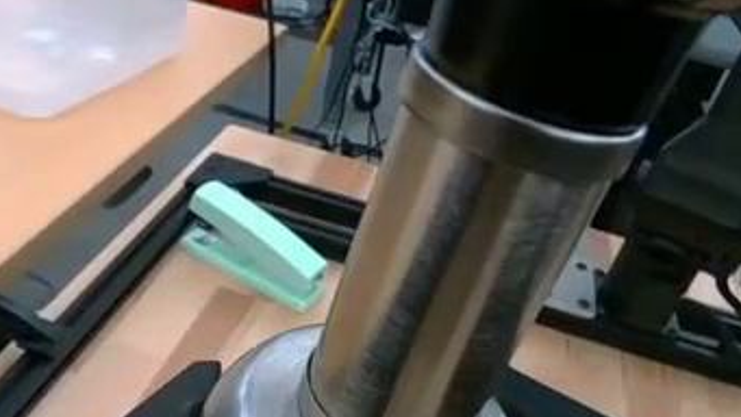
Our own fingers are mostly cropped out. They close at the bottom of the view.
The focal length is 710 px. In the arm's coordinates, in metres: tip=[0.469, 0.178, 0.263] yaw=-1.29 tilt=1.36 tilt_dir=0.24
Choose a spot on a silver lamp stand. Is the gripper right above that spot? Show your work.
Silver lamp stand: pixel (433, 348)
Spot straight below the gripper: below the picture
Offset right in the picture: about -0.001 m
Offset up in the picture: about -0.028 m (measured parallel to the ground, though from here the point appears above the landing spot)
Picture right, in the arm's axes = (cos(yaw), sin(yaw)) = (cos(-1.29), sin(-1.29)) = (0.277, -0.961)
Picture up, in the arm's axes = (-sin(yaw), cos(yaw)) = (0.961, 0.277)
Move = offset right * picture right + offset up * picture up = -0.001 * (0.277, -0.961) + (-0.028) * (0.961, 0.277) = (-0.027, -0.007) m
Goal = tip + move = (0.469, 0.178) + (-0.027, -0.007) = (0.442, 0.171) m
Distance to move = sqrt((-0.027)^2 + (-0.007)^2) = 0.028 m
Lined up (within 0.02 m)? 0.028 >= 0.02, so no
